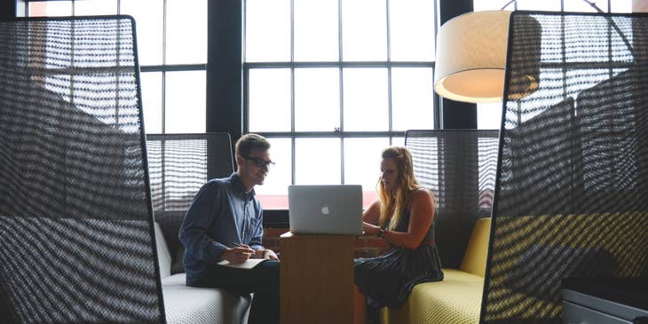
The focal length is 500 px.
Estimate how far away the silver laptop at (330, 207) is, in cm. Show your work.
Opposite edges: (288, 209), (363, 210)
Actual span: about 31.8 cm
Apparent span = sqrt((363 - 288)^2 + (210 - 209)^2) = 75 px
Distance from the camera = focal length * actual span / apparent span = 500 * 31.8 / 75 = 212.0 cm
